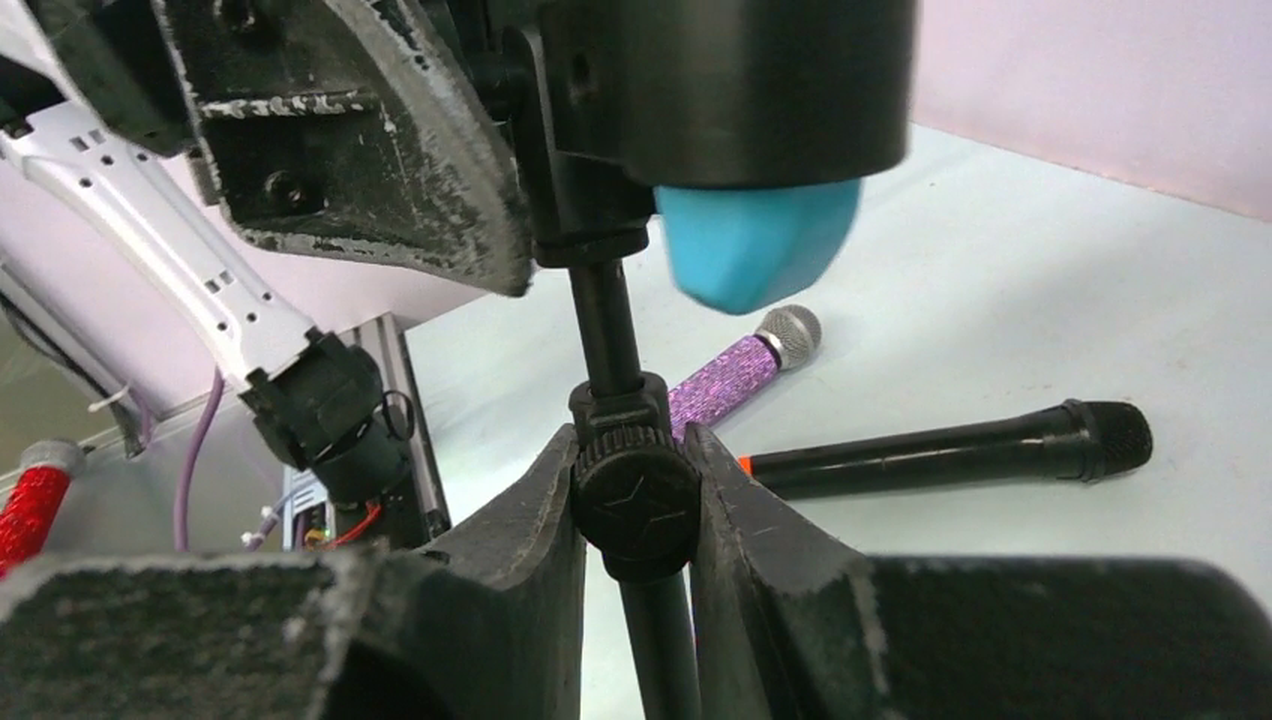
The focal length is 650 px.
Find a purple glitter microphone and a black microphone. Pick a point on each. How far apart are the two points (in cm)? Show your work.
Purple glitter microphone: pixel (770, 351), depth ≈ 51.2 cm
Black microphone: pixel (1079, 441), depth ≈ 37.3 cm
Difference in the image plane ≈ 16.3 cm
Depth difference = 51.2 - 37.3 = 13.9 cm
Distance = √(difference in the image plane² + depth difference²) = √(16.3² + 13.9²) = 21.4 cm
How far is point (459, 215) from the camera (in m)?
0.080
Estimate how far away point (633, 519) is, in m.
0.113
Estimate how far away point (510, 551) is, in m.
0.078
